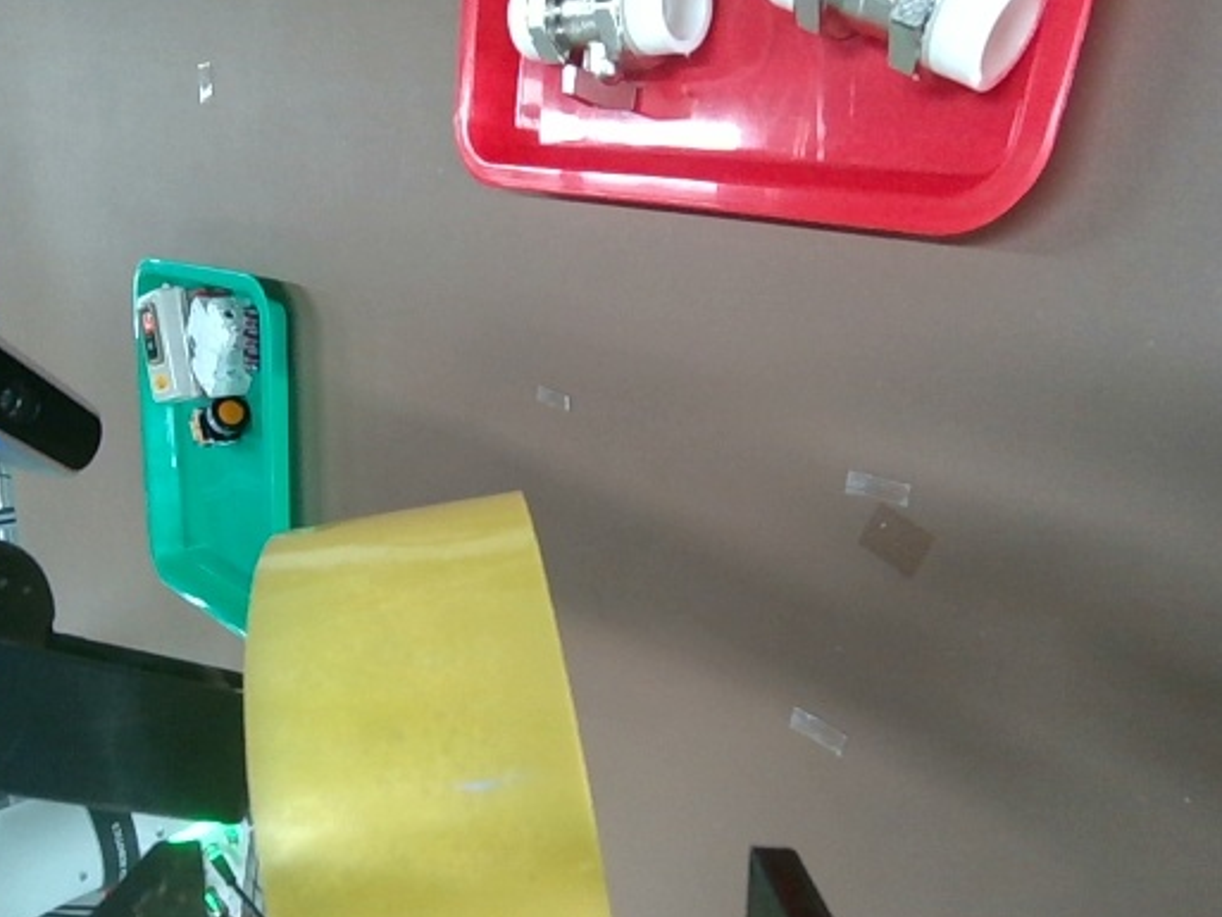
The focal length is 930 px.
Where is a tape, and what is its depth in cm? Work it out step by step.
Pixel: (437, 906)
Opposite edges: (258, 833), (584, 776)
Size in the image = √((584 − 258)² + (833 − 776)²) = 331 px
Real size ≈ 5.0 cm
Depth = focal length × real size ÷ size in the image = 930 × 5.0 ÷ 331 = 14.0 cm
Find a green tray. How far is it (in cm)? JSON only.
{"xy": [220, 501], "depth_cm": 91.2}
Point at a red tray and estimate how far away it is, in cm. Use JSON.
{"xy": [787, 122], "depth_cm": 42.1}
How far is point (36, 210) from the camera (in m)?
1.14
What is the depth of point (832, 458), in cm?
43.7
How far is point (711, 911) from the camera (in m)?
0.55
